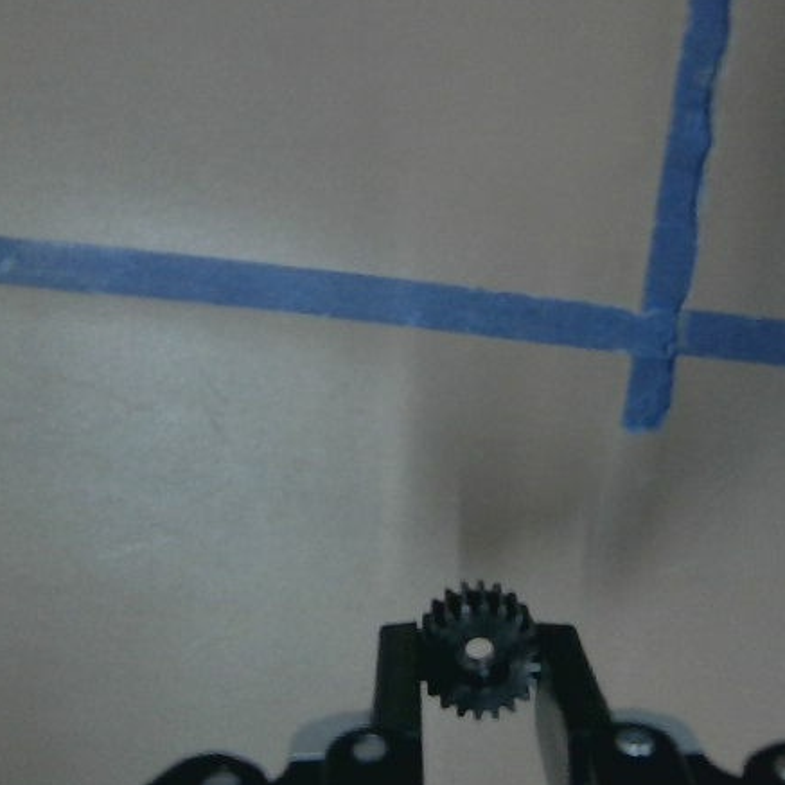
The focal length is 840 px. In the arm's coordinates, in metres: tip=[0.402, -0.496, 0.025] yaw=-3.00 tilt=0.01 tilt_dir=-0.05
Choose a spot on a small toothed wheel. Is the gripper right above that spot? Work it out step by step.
Small toothed wheel: at (480, 651)
Going straight down, the gripper lands at: (476, 678)
Offset right in the image ≈ 0.001 m
Offset up in the image ≈ 0.011 m
Image right, in the arm's axes = (cos(yaw), sin(yaw)) = (cos(-3.00), sin(-3.00)) = (-0.990, -0.141)
Image up, in the arm's axes = (-sin(yaw), cos(yaw)) = (0.141, -0.990)
Move = offset right × image right + offset up × image up = 0.001 × (-0.990, -0.141) + 0.011 × (0.141, -0.990) = (0.001, -0.011) m
Goal = tip + move = (0.402, -0.496) + (0.001, -0.011) = (0.403, -0.507) m
Length of the move = √(0.001² + (-0.011)²) = 0.011 m
Lined up (within 0.02 m)? 0.011 < 0.02, so yes
